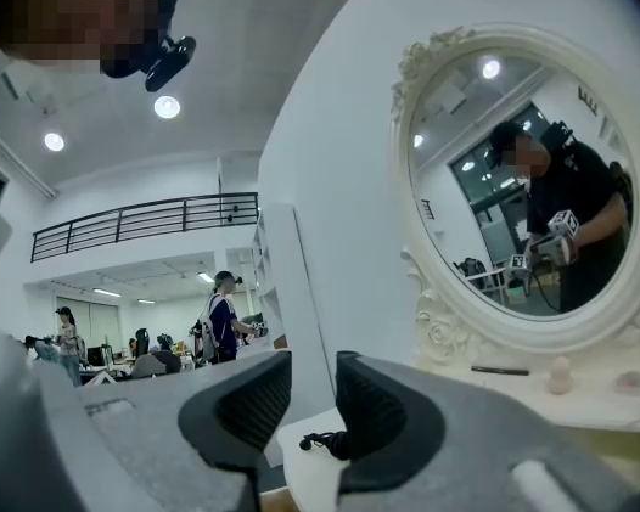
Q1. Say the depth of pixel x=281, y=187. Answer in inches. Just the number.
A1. 70.7

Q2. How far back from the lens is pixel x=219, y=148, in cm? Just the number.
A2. 410.8

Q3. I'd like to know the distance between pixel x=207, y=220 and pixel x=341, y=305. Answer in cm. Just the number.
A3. 375.4

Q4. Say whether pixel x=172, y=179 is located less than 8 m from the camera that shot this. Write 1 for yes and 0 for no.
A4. 1

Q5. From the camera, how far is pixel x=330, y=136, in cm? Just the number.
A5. 82.9

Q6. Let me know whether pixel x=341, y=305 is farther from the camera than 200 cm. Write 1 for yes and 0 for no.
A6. 0

